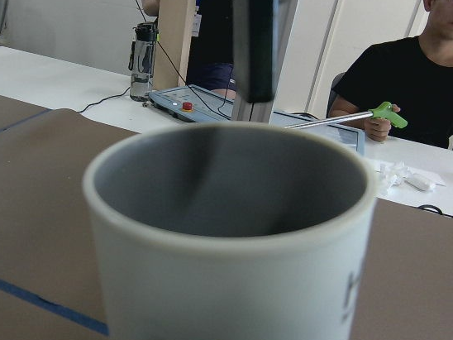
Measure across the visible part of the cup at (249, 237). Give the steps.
True size: about 7.4 cm
Edge pixels: (94, 237), (368, 237)
Apparent size = 368 - 94 = 274 px
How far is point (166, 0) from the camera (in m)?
1.223
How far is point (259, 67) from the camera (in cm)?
13.9
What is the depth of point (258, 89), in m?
0.143
